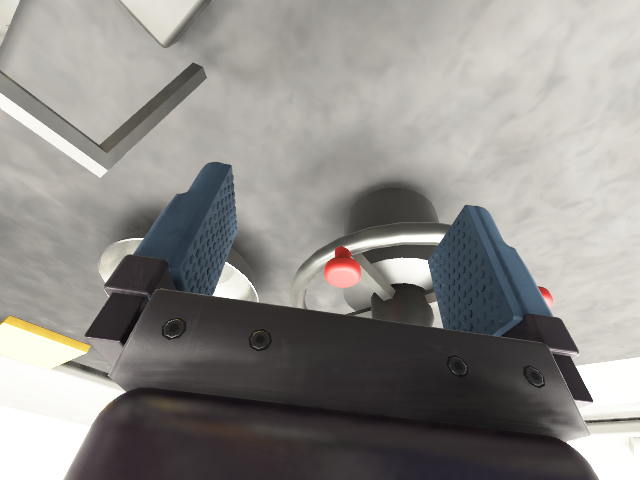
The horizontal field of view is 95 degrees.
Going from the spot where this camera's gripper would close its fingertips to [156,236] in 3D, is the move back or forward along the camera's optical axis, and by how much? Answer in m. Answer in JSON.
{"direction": "back", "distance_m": 0.047}

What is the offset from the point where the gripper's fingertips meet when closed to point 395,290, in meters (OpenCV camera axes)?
(0.058, 0.055, 0.130)

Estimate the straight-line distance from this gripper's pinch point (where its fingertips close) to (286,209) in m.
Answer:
0.25

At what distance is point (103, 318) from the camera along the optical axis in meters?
0.07

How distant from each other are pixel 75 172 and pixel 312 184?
288 mm

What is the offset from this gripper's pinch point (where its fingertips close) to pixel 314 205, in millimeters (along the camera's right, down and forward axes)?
(-17, -33, 233)

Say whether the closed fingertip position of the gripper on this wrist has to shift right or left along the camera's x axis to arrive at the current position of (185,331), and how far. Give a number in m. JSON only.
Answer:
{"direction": "left", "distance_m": 0.038}

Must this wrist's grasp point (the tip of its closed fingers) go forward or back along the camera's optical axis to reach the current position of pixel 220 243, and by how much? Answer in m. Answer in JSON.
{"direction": "back", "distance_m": 0.018}

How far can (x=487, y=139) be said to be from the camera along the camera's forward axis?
0.29m

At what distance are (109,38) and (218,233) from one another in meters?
0.26

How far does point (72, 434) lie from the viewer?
5.714 ft

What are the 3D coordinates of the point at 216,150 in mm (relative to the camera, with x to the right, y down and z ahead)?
(-113, -98, 318)

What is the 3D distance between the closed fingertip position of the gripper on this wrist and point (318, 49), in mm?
186

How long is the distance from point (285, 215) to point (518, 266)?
306mm

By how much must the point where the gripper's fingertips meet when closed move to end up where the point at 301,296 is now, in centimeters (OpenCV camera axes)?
(-2.7, 6.1, 13.6)

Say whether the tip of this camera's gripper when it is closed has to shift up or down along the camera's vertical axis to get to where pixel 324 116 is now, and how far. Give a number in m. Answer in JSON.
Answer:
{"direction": "up", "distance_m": 0.110}

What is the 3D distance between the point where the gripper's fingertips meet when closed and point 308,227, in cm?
26.3

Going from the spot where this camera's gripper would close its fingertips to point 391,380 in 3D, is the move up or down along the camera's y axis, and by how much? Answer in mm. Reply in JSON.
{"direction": "down", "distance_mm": 38}

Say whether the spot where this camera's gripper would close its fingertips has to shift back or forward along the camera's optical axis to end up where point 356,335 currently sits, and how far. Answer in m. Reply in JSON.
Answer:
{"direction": "back", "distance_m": 0.065}

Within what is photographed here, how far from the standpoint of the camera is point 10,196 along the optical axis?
39.0 centimetres
